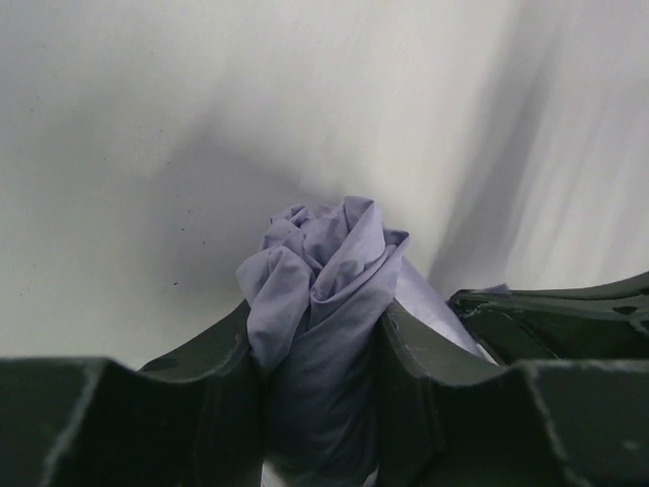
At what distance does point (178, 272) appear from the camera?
0.127 metres

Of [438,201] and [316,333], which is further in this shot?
[438,201]

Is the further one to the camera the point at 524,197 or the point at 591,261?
the point at 591,261

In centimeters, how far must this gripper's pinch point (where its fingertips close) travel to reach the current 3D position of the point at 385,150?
6.8

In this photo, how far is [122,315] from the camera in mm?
118

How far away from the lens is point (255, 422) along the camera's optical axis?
0.094m

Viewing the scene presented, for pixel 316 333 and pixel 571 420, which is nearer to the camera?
pixel 571 420

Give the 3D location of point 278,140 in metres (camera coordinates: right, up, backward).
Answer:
(-0.016, 0.035, -0.138)

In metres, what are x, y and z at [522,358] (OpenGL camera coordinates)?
(0.102, -0.061, -0.200)

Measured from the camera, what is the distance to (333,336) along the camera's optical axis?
10.2 centimetres

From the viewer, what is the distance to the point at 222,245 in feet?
0.440

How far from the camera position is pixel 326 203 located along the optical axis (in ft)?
0.520

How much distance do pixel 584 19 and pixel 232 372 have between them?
0.320 metres

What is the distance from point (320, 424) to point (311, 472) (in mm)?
14

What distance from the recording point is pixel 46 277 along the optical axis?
0.104 m

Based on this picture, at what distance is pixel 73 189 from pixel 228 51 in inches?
2.35

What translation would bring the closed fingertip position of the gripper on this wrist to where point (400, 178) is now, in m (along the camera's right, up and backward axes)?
(0.037, 0.047, -0.034)

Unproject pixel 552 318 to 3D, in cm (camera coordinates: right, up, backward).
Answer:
(11.1, -3.8, -18.9)

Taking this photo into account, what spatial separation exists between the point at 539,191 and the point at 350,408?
0.246 meters

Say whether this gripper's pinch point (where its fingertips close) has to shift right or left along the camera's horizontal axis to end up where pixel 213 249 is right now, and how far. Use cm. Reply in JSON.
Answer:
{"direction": "left", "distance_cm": 3.5}

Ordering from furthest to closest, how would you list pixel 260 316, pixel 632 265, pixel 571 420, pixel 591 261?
1. pixel 632 265
2. pixel 591 261
3. pixel 260 316
4. pixel 571 420

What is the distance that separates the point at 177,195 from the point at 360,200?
5.6cm

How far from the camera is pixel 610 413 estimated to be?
3.1cm

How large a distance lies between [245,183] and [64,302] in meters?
0.064

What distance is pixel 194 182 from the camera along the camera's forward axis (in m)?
0.123

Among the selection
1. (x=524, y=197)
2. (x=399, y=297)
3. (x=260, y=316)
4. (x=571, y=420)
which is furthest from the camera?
(x=524, y=197)

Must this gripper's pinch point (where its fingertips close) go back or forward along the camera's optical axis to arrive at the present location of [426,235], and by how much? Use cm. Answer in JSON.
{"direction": "forward", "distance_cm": 5.8}
